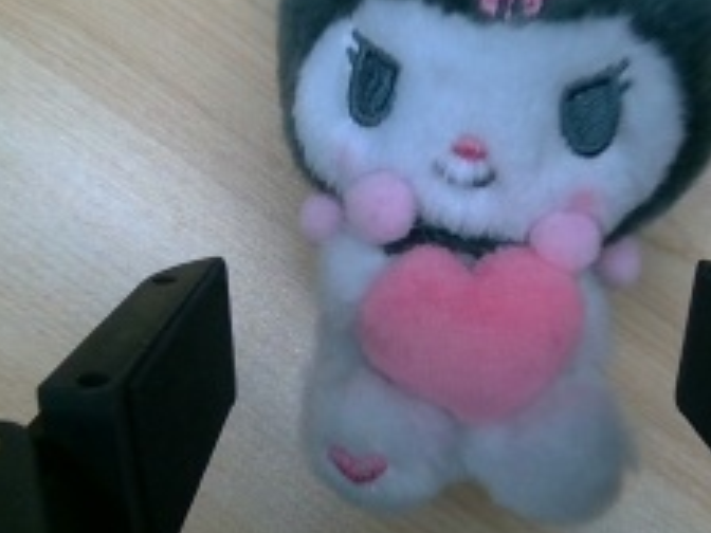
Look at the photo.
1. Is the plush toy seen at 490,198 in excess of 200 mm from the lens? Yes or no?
no
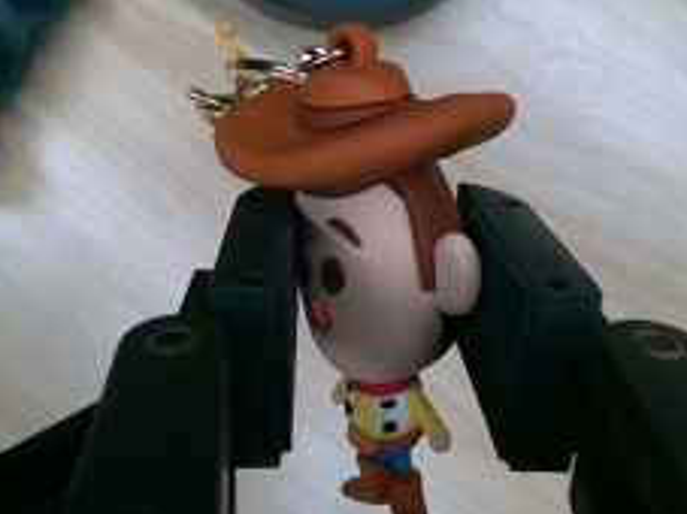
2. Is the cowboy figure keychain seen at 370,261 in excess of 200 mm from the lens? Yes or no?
no
